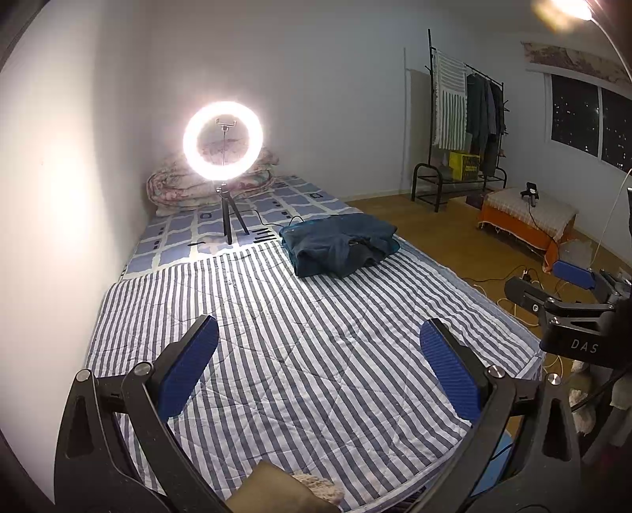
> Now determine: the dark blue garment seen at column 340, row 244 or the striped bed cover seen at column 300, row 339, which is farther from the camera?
The dark blue garment.
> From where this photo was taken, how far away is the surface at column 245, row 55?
53.0 inches.
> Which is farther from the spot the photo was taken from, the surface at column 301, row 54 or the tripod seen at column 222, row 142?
The surface at column 301, row 54.
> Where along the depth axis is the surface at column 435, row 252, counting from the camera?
59.5 inches.
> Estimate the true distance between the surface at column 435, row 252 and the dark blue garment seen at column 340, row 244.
44.9 inches.
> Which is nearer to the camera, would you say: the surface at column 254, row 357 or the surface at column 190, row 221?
The surface at column 254, row 357.
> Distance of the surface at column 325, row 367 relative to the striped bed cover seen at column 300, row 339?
3.2 inches.
